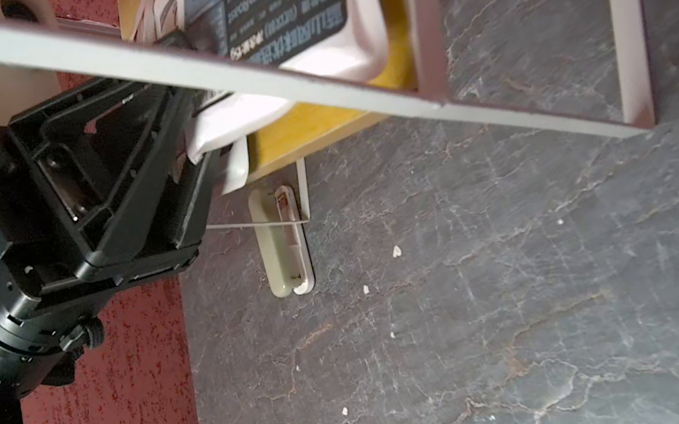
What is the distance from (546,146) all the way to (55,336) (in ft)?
0.895

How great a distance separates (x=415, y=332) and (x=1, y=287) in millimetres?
277

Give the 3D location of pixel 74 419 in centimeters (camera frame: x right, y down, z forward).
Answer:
(-42.0, 30.6, 67.6)

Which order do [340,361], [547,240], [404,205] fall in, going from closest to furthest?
[547,240]
[404,205]
[340,361]

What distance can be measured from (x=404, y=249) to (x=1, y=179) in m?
0.270

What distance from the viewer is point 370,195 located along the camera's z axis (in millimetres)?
397

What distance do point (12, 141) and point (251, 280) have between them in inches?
16.07

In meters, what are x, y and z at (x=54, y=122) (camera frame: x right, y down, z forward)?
(-0.110, -0.032, 0.174)

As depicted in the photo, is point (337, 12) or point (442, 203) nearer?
point (337, 12)

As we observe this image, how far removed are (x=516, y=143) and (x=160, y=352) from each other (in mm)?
691

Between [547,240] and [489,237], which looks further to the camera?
[489,237]

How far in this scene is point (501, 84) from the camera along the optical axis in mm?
306

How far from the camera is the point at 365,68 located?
14.1 cm

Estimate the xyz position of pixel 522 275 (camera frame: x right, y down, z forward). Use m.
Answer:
(0.108, 0.037, 0.294)

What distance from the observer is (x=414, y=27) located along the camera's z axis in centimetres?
14.4

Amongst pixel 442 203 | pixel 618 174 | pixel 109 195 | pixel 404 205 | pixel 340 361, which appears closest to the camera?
pixel 109 195

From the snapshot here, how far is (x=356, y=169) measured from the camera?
409 millimetres

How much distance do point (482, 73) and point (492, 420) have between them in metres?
0.207

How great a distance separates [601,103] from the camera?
263mm

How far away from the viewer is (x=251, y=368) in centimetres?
57.5

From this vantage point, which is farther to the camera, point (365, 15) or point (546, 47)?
point (546, 47)

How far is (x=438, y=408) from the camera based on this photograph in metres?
0.344

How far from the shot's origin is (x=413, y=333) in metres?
0.362
